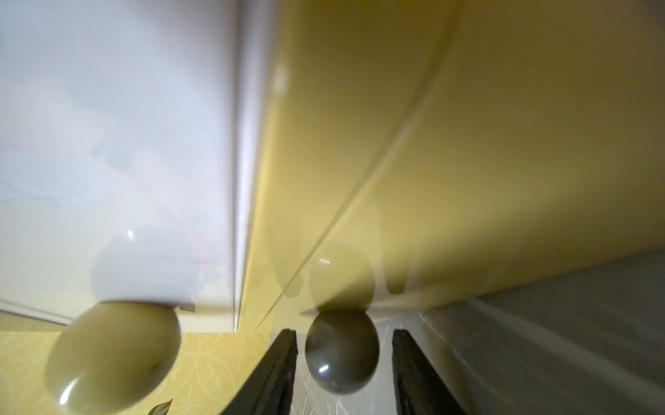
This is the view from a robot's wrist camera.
Input: How far should the jaws open to grab the dark grey knob at (342, 350)? Tell me briefly.
Output: My estimate is 2.8 centimetres.
